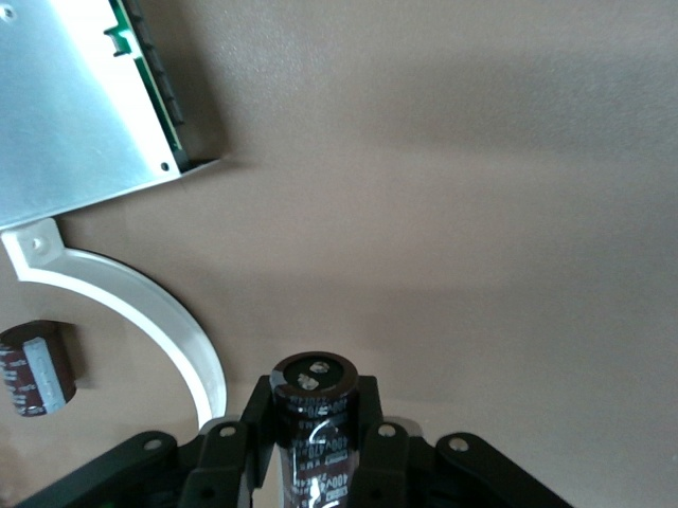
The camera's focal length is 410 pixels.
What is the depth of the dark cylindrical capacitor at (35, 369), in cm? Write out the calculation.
True size: about 5.1 cm
Edge pixels: (23, 325), (48, 412)
Size in pixels = sqrt((48 - 23)^2 + (412 - 325)^2) = 91 px
Distance from the camera = focal length * true size / size in pixels = 410 * 5.1 / 91 = 23.0 cm
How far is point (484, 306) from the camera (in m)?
0.200
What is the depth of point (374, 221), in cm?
19.0
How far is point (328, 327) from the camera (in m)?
0.214
